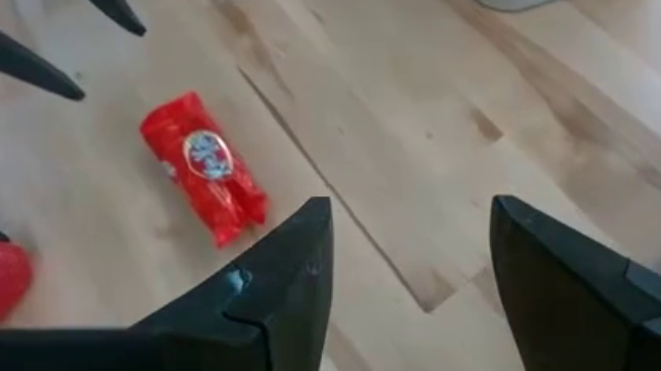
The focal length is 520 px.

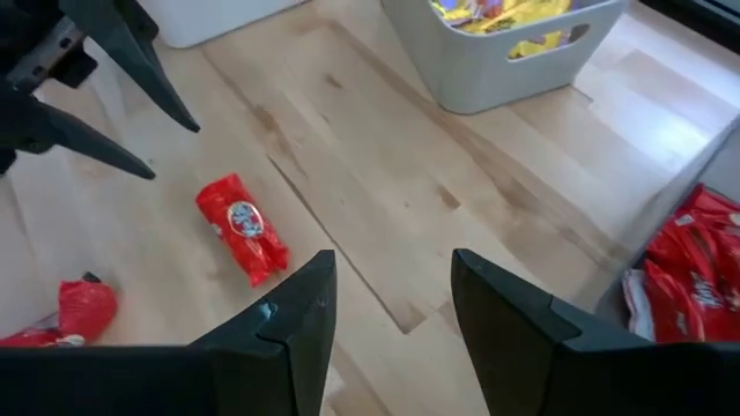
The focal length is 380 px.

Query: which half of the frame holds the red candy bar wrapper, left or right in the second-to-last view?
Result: left
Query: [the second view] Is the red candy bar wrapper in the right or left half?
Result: left
